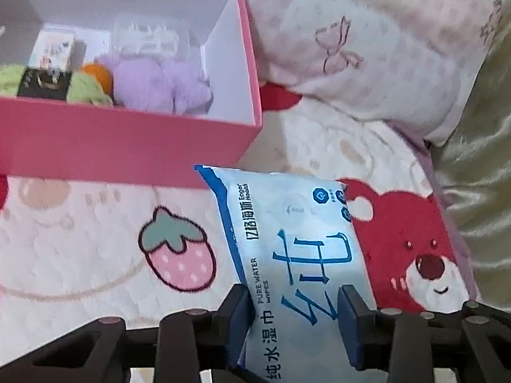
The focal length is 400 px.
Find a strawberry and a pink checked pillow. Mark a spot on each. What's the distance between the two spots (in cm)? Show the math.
Strawberry: at (178, 254), depth ≈ 33.9 cm
Pink checked pillow: at (367, 7), depth ≈ 45.0 cm
Offset in the image plane ≈ 34.9 cm
Depth offset = 45.0 - 33.9 = 11.1 cm
Straight-line distance = sqrt(offset in the image plane^2 + depth offset^2) = sqrt(34.9^2 + 11.1^2) = 36.6 cm
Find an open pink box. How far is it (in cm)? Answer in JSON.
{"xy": [90, 140], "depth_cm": 27.2}
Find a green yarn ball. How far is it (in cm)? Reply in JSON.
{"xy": [42, 84], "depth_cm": 26.1}
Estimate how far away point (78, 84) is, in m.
0.28
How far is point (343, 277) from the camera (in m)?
0.17
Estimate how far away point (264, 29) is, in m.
0.44
